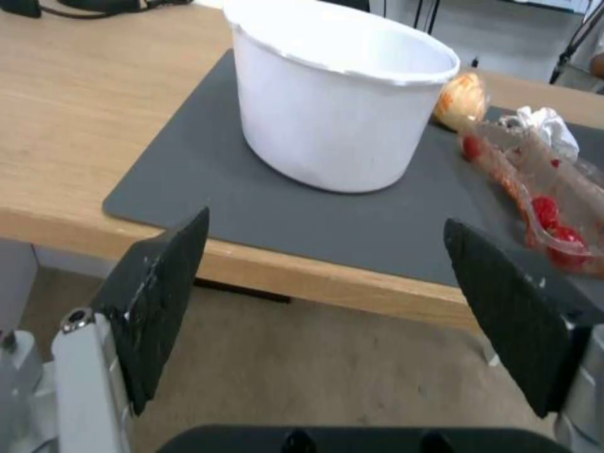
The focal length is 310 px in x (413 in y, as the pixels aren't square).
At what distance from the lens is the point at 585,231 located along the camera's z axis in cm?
28.0

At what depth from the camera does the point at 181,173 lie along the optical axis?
0.259 m

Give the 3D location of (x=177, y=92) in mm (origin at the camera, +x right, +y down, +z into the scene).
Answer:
(-151, -123, 370)

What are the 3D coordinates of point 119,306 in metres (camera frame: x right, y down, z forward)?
(-0.045, 0.015, 0.076)

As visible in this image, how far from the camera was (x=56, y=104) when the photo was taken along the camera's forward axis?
30.9 cm

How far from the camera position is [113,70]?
386 millimetres

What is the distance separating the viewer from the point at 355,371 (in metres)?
1.047

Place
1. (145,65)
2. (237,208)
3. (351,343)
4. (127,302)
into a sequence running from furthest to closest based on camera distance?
(351,343) → (145,65) → (237,208) → (127,302)

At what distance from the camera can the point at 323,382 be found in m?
1.006

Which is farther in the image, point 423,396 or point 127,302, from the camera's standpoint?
point 423,396

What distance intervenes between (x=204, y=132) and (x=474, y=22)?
10.479ft

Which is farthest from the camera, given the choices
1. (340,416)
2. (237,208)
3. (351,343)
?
(351,343)

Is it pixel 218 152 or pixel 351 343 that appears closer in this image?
pixel 218 152

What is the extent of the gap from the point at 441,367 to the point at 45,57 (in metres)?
1.226

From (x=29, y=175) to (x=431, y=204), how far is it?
33.8 cm

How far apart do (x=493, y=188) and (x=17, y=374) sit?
1.249 feet

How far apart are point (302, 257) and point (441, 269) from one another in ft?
0.349

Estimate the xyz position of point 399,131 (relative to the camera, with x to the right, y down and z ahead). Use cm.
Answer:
(7.9, -5.9, 24.9)

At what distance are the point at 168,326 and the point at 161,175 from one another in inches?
7.22

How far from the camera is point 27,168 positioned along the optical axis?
238mm

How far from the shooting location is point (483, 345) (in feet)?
3.953

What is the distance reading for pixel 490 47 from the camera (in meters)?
2.798

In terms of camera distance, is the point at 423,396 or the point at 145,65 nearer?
the point at 145,65
